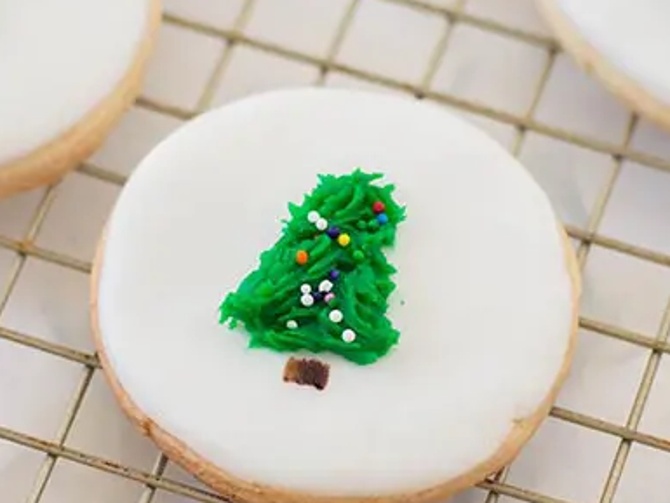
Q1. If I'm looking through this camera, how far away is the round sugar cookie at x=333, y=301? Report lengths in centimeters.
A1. roughly 40.1 centimeters

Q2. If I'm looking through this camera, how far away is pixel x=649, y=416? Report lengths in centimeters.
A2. roughly 42.6 centimeters

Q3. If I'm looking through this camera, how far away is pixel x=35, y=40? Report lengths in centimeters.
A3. roughly 43.1 centimeters

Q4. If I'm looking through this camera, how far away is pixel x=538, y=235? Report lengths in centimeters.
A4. roughly 41.7 centimeters

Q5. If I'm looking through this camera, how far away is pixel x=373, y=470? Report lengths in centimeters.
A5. roughly 39.9 centimeters

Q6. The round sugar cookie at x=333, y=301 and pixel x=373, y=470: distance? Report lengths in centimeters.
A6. roughly 2.5 centimeters

